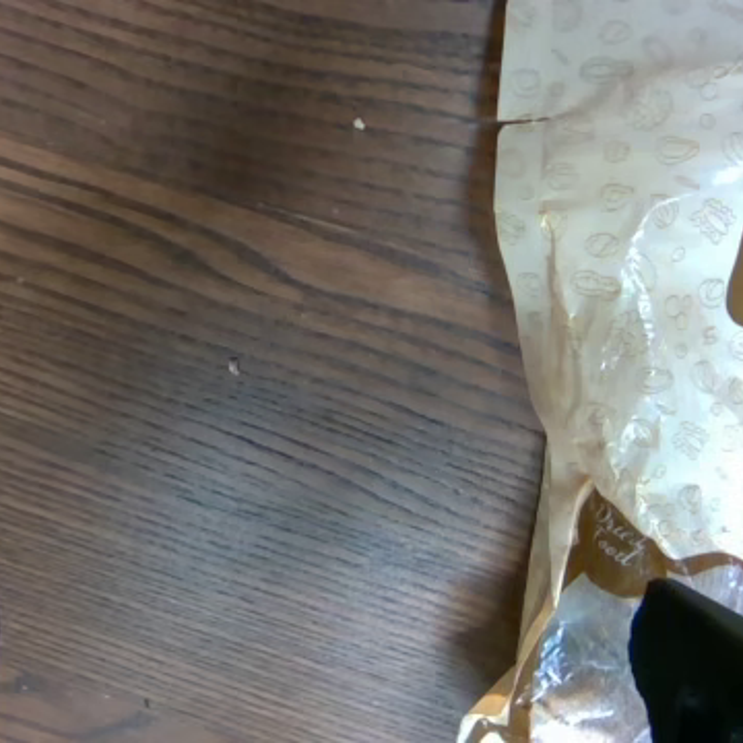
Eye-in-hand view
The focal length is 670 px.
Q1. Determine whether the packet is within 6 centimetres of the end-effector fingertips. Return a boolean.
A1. False

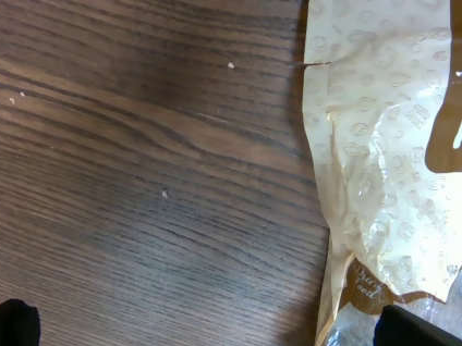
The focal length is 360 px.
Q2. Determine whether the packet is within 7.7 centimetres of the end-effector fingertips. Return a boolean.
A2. False

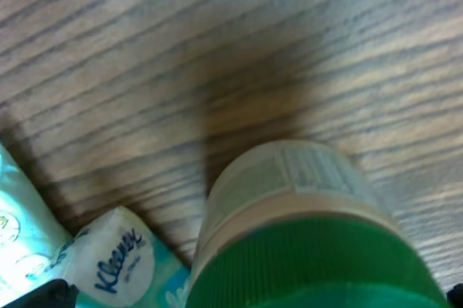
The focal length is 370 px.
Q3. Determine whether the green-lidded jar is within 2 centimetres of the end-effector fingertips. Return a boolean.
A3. False

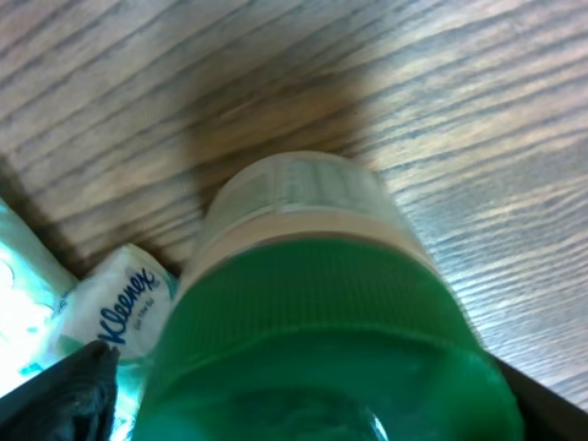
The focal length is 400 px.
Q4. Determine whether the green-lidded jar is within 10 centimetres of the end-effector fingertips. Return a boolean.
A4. True

